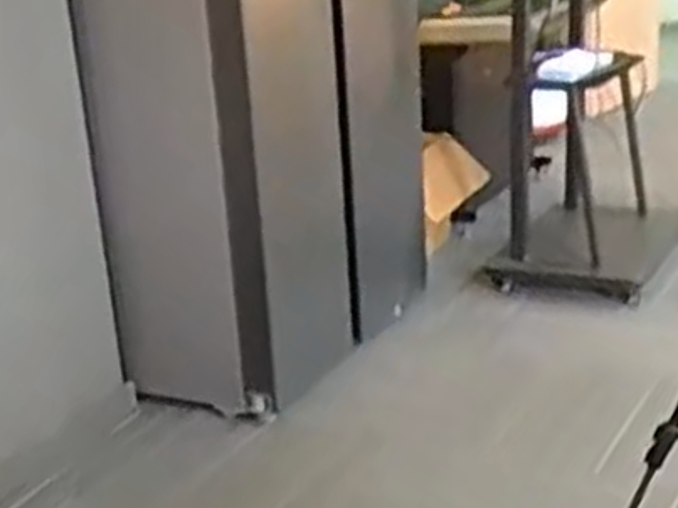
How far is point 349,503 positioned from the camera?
2137 mm

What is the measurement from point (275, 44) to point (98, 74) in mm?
390

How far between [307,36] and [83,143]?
54.4cm

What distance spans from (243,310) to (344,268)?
319mm

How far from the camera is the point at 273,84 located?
237.0 centimetres

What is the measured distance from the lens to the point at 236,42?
7.500 feet

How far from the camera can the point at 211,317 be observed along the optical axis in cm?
240.5

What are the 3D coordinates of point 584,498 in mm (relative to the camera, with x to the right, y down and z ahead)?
(467, 473, 2207)

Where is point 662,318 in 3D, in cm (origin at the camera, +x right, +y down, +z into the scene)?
(77.3, 16.0, 282.7)

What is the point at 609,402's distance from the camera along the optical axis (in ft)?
8.277

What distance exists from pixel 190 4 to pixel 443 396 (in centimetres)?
102.0

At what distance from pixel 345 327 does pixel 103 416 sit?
0.615m

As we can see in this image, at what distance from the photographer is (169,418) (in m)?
2.469

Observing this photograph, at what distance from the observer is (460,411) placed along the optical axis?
2.500 meters

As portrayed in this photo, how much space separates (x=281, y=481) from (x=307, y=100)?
849 millimetres

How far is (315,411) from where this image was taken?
2.468 metres

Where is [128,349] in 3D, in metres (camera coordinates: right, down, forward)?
(-0.468, 0.211, 2.436)

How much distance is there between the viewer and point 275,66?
237.3 cm
